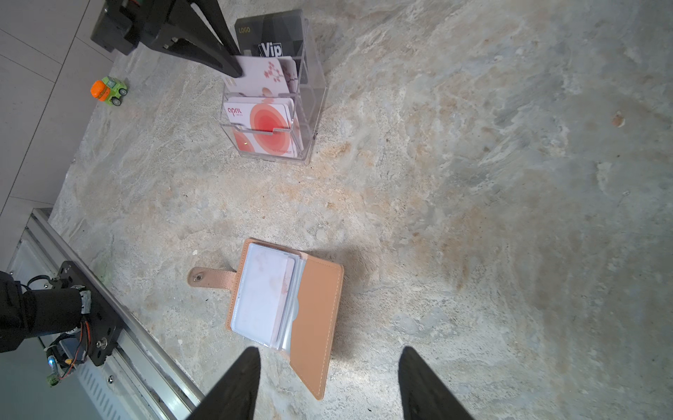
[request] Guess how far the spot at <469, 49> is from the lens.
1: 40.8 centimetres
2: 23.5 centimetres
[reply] 2
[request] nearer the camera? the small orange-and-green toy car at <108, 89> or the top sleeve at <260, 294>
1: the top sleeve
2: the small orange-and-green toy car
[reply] 1
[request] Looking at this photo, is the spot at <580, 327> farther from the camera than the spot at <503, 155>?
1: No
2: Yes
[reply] 1
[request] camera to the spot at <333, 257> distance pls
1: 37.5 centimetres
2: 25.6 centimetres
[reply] 2
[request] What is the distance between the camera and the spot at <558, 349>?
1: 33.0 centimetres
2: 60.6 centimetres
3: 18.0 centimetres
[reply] 3
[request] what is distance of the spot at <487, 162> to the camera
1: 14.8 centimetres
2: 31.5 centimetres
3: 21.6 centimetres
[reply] 3
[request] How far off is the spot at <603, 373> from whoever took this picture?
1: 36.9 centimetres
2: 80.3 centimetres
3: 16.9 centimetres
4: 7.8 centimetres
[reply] 3
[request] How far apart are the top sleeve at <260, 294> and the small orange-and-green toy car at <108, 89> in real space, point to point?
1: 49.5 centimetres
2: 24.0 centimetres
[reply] 1
